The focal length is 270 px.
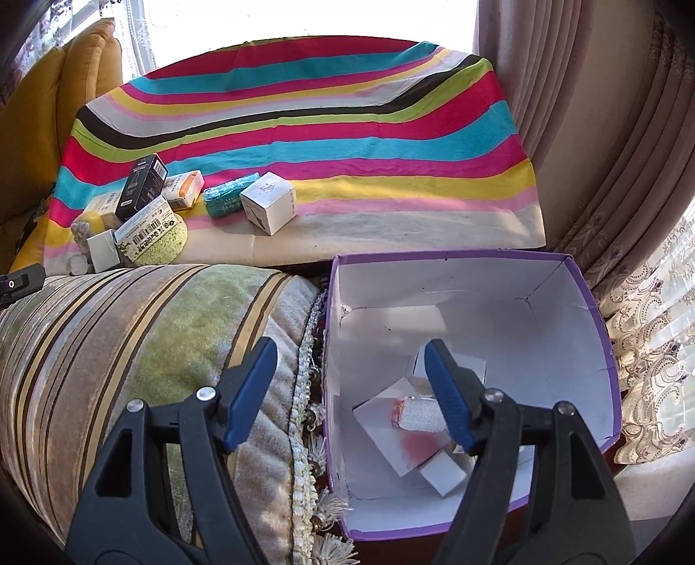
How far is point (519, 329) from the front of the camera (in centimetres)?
31.8

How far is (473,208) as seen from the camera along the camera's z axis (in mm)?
299

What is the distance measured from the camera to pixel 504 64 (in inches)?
12.22

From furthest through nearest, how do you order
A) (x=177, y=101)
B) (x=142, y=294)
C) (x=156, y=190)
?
(x=177, y=101) > (x=156, y=190) > (x=142, y=294)

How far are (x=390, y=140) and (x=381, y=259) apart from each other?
0.24 m

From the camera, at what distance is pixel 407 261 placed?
25.6cm

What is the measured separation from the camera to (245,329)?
0.495ft

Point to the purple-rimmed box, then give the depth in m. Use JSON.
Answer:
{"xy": [565, 330], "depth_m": 0.262}

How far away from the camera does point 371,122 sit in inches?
16.58

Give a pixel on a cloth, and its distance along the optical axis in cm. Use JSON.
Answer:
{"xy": [348, 131], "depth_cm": 39.7}

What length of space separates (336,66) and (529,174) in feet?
1.72

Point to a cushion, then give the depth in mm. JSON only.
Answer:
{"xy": [130, 339], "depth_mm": 109}

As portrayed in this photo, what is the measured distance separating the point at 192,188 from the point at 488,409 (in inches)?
13.80

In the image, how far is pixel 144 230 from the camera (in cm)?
21.5

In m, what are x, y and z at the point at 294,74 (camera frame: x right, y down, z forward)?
(-0.143, -0.490, 0.527)

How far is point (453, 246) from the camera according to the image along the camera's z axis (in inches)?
10.34

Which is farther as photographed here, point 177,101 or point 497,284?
point 177,101

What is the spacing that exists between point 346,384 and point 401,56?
0.72m

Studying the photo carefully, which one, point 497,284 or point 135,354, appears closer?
point 135,354

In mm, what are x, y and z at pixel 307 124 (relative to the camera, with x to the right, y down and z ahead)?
(-76, -253, 410)
